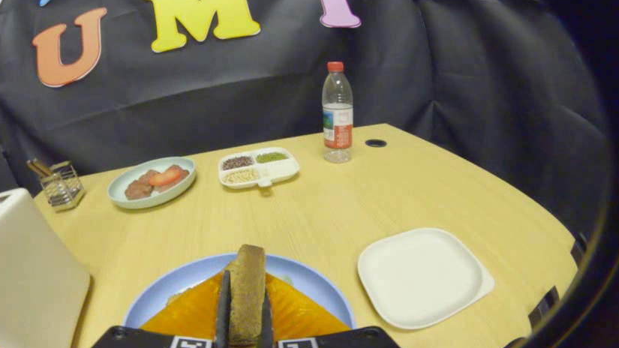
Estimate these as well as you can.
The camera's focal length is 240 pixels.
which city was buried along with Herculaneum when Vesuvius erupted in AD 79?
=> Pompeii
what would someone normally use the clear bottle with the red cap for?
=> It's normally used for storing and drinking water or another beverage.
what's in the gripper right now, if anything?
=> The gripper is holding a brown piece of food that looks like bread.
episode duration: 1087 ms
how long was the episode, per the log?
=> The episode lasted 1087 ms.
What distance is the bottle @ (x=337, y=113) from the camera at? No need to be exact.
=> 47 cm
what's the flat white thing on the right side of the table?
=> An empty square white plate
